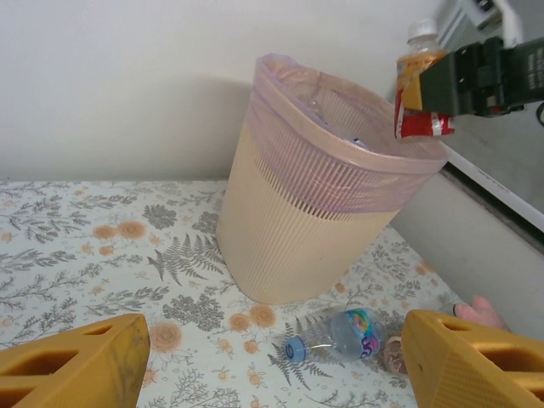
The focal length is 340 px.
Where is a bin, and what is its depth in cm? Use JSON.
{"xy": [314, 195], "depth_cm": 38.7}
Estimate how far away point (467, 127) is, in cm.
79.6
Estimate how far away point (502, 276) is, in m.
0.77
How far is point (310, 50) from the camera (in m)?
0.69
